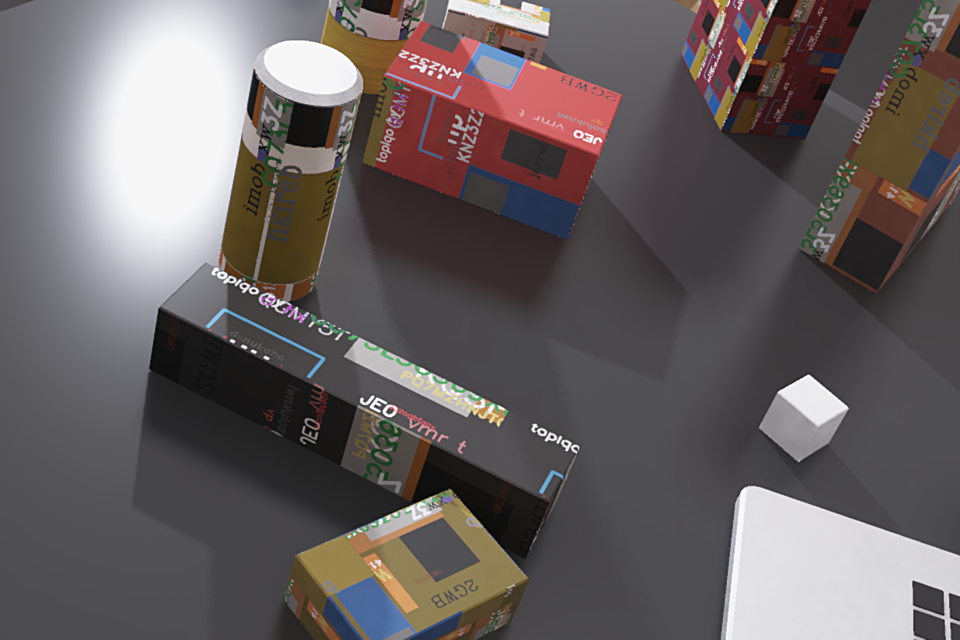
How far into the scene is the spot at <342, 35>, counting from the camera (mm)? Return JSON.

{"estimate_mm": 943}

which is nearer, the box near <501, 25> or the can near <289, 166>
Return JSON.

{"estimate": "can"}

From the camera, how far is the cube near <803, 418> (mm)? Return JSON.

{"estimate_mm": 791}

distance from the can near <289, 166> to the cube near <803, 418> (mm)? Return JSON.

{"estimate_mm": 298}

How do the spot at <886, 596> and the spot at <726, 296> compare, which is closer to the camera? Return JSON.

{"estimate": "spot at <886, 596>"}

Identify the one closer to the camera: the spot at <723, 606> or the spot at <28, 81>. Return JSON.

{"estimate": "spot at <723, 606>"}

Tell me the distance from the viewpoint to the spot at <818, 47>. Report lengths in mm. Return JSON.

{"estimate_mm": 1008}

